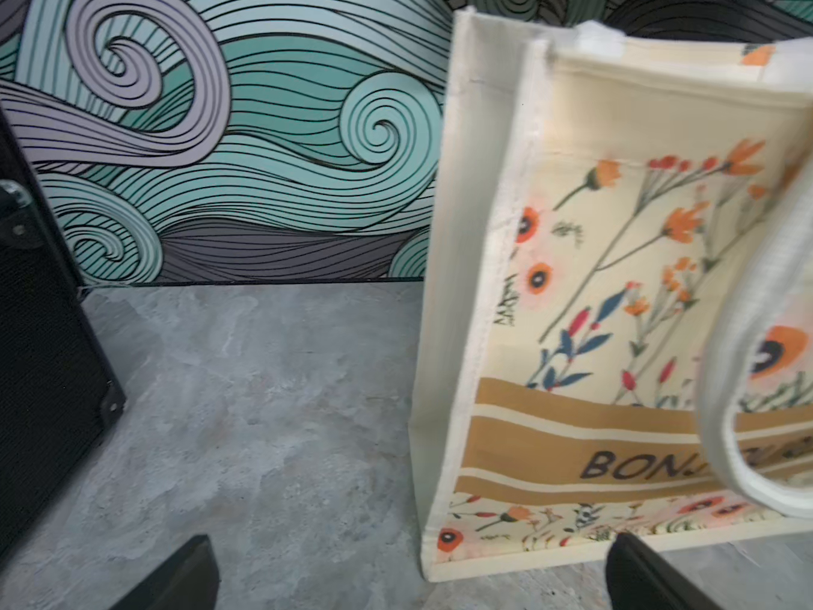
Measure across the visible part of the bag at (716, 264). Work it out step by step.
Actual size ≈ 33.8 cm
Edges: (692, 545), (735, 45)
Size in the image = √((735 − 692)² + (545 − 45)²) = 502 px
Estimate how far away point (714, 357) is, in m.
0.162
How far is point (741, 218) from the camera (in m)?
0.156
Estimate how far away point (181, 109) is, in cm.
47.6
